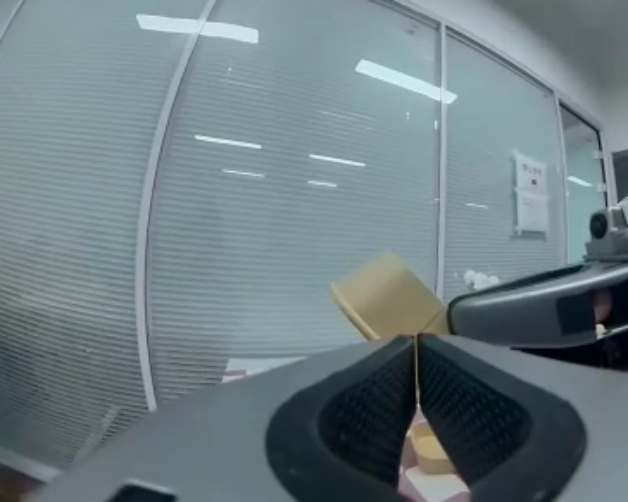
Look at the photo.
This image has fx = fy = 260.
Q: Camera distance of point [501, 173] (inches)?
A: 40.1 in.
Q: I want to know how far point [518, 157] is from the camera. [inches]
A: 40.5 in.
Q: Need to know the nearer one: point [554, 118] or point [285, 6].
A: Point [285, 6].
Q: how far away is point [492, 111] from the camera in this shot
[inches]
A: 39.0 in.
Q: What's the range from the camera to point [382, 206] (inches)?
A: 37.4 in.
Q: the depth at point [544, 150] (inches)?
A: 41.7 in.
